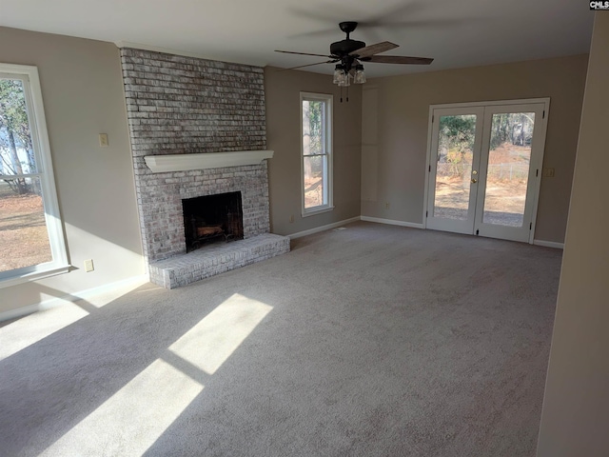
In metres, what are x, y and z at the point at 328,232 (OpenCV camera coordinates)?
(0.40, 0.07, 6.36)

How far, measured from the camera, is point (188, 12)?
2.96 metres

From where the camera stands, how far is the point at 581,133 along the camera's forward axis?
1114 mm

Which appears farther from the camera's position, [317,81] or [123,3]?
[317,81]

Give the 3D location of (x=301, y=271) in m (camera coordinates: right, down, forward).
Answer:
(-0.04, 0.51, 4.54)

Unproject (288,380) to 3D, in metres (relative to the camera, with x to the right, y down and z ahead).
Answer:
(-0.10, 0.99, 2.52)

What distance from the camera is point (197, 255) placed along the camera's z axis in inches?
179

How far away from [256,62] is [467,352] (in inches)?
161

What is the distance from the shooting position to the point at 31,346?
3.00 meters

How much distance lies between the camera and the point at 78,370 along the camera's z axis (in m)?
2.67

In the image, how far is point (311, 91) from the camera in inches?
231

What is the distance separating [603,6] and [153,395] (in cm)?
277

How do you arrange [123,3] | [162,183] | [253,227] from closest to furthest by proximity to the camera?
[123,3] < [162,183] < [253,227]

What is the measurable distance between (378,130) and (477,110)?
164 cm

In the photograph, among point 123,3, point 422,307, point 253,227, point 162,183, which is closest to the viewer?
point 123,3

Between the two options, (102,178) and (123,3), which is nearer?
(123,3)

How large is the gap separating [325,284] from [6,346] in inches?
111

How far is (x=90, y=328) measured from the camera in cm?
326

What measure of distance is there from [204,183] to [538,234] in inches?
183

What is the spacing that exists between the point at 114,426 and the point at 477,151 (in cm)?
559

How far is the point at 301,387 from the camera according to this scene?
2.45 metres

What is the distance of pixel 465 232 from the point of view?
6133 mm

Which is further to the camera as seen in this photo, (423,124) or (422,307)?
(423,124)
